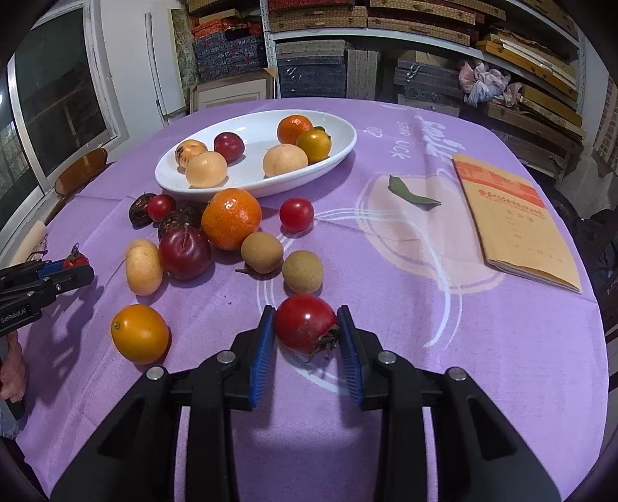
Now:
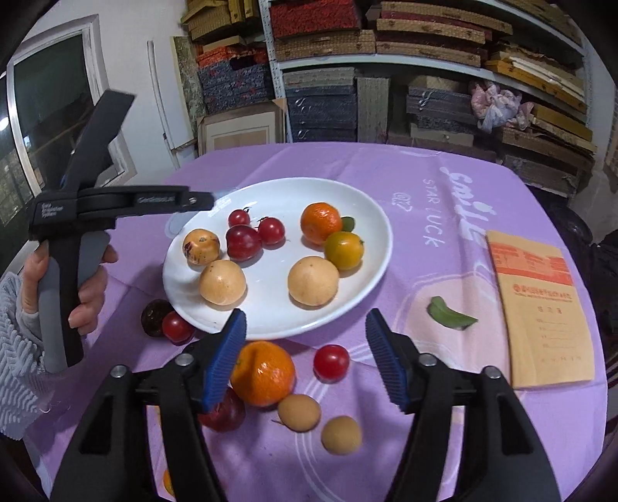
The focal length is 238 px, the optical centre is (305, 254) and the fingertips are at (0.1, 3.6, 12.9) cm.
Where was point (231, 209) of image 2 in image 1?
[220, 131]
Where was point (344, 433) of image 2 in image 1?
[305, 262]
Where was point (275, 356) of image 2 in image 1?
[242, 197]
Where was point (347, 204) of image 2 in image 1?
[319, 119]
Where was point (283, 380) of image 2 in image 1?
[248, 218]
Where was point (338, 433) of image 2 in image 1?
[299, 261]
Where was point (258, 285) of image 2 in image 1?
[238, 176]
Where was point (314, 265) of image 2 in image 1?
[285, 145]
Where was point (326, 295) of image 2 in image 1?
[294, 167]
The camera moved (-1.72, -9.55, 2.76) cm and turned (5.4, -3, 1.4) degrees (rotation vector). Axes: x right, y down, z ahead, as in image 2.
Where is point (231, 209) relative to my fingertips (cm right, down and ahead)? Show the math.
Same point in image 1: (220, 131)
Lens distortion: too large to triangulate
Estimated depth ≈ 33.4 cm
Right of the camera ≈ -11.0 cm
Down from the camera ≈ -6.5 cm
From the fingertips = (right, down, depth) - fingertips = (-11.0, -6.5, 33.4) - (0.1, 3.6, 12.9) = (-11.1, -10.1, 20.5) cm
If I closed now, would that point be between the fingertips? no
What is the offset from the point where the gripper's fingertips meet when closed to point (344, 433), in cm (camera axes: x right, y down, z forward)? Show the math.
Same point in image 1: (305, 262)
Lens distortion: too large to triangulate
Estimated depth ≈ 11.6 cm
Right of the camera ≈ 2.4 cm
Down from the camera ≈ 11.2 cm
From the fingertips = (right, down, depth) - fingertips = (2.4, 11.2, 11.6) - (0.1, 3.6, 12.9) = (2.3, 7.6, -1.3) cm
If I closed now, would that point be between the fingertips? no
